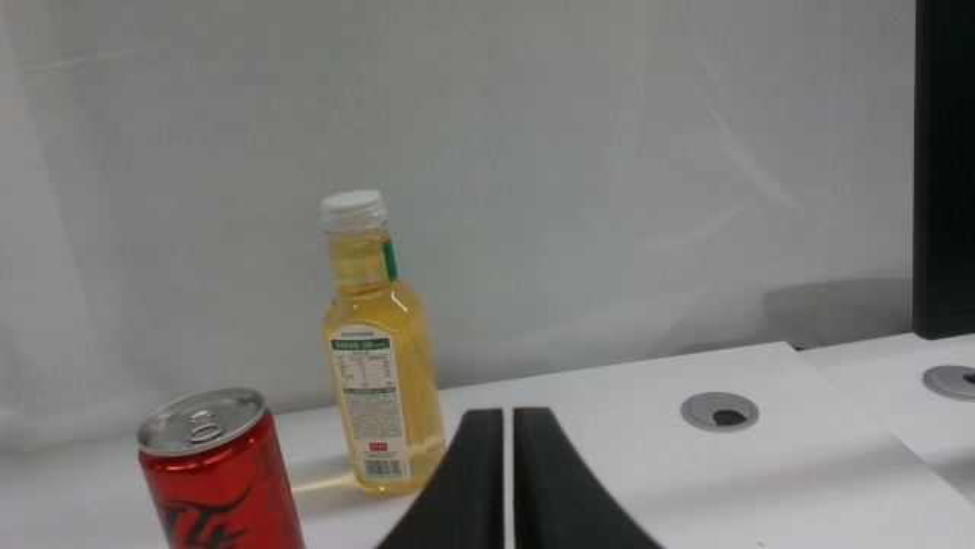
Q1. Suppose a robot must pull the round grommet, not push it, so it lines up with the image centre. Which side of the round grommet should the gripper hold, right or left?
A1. left

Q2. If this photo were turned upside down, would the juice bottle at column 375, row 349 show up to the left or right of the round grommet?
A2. right

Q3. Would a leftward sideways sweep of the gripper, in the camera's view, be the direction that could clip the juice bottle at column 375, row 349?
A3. yes

